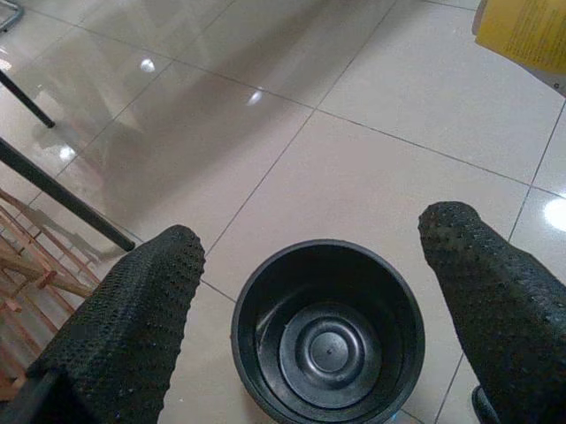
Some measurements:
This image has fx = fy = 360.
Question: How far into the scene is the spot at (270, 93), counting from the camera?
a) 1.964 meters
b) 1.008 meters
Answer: b

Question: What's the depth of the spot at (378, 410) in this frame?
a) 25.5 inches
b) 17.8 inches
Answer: b

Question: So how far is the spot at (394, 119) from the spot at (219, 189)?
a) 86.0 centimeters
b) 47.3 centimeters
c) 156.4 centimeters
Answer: b

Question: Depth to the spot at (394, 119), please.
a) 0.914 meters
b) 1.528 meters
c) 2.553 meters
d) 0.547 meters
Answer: a

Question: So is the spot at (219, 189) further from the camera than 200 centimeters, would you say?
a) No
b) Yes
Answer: a

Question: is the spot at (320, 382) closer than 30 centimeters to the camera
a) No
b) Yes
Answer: a

